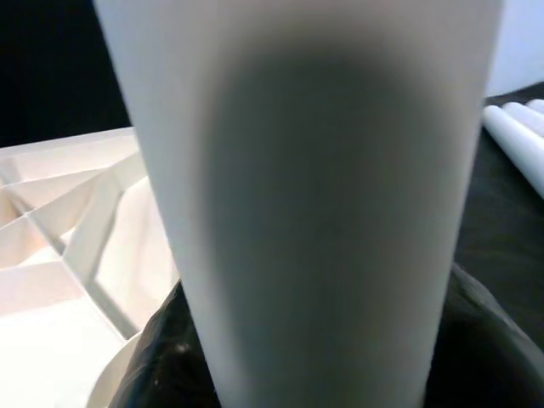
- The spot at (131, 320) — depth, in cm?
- 20.6 centimeters
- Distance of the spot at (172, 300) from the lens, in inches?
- 2.6 inches
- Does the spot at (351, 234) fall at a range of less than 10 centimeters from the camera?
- Yep
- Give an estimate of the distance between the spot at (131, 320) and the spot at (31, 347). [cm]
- 5.2 centimeters
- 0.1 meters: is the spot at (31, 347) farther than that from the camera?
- Yep
